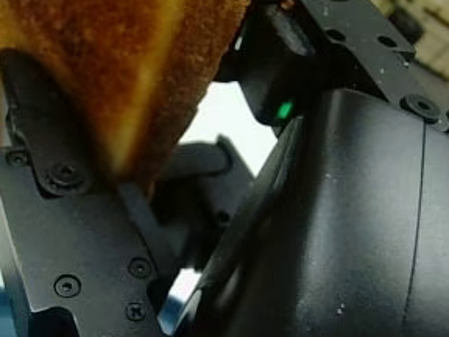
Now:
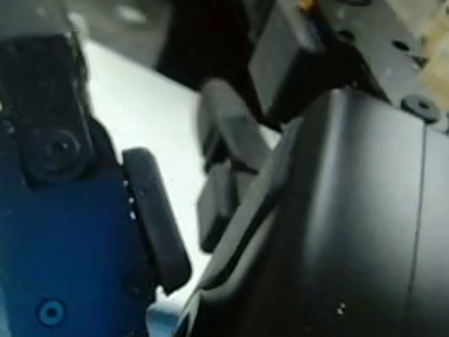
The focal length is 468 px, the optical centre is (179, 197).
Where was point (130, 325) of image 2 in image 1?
on the gripper
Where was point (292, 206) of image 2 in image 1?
on the gripper
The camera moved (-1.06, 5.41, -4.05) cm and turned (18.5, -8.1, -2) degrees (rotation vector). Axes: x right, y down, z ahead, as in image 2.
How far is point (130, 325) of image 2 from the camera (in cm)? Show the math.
Match in image 1: it moves with the camera, so can't triangulate
Depth: about 7.3 cm
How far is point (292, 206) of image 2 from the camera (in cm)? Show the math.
Match in image 1: it moves with the camera, so can't triangulate
Depth: about 6.8 cm
